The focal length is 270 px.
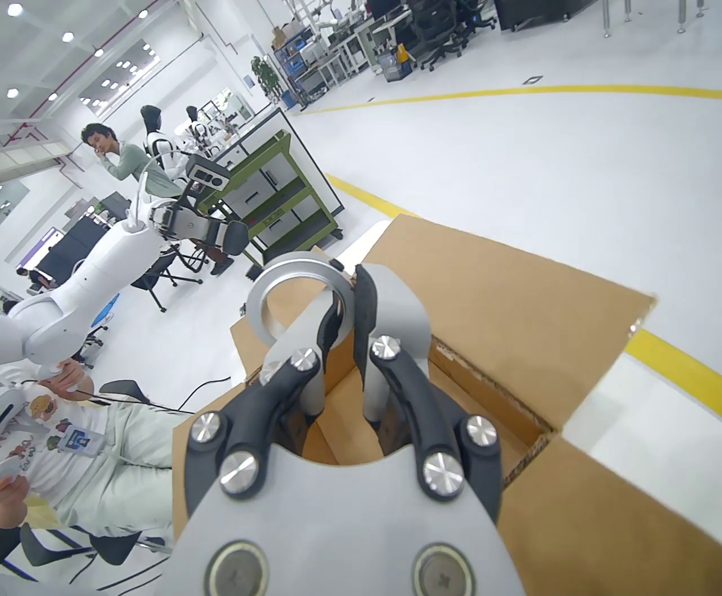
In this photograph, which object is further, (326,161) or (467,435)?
(326,161)

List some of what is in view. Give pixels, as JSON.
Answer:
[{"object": "metal ring", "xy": [260, 308]}]

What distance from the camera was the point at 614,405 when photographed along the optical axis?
27.3cm

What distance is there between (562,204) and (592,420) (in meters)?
1.188

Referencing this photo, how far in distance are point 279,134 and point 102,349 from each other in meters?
3.321

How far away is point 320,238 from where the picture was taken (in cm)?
187.0

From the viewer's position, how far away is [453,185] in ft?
5.234

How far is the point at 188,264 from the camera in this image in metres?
3.113

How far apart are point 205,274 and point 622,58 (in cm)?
384.5

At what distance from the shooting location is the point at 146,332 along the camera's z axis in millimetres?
2703

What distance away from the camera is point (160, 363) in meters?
2.169

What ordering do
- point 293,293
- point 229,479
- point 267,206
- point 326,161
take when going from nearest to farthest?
point 229,479
point 293,293
point 267,206
point 326,161

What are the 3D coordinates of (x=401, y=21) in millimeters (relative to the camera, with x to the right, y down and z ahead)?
(630, -3282, 3154)

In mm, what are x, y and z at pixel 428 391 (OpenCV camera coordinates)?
(21, 30, 73)

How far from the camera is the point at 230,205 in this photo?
1.807 m

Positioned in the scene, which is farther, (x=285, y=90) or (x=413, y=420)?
(x=285, y=90)

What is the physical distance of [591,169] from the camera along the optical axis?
3.765ft

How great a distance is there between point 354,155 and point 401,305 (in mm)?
2900
